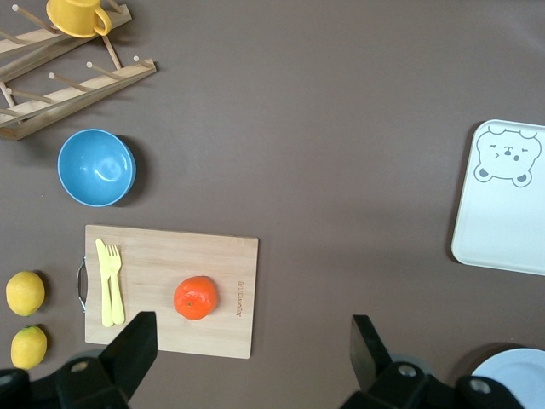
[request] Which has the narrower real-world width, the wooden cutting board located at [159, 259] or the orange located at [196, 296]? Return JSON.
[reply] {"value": "orange"}
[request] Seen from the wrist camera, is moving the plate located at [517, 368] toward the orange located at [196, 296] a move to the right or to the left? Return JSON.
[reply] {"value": "left"}
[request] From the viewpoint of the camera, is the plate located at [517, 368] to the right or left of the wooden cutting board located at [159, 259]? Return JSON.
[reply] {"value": "right"}
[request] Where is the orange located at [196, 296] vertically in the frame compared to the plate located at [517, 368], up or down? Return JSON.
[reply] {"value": "up"}
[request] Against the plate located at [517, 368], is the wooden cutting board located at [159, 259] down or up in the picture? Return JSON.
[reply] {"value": "up"}
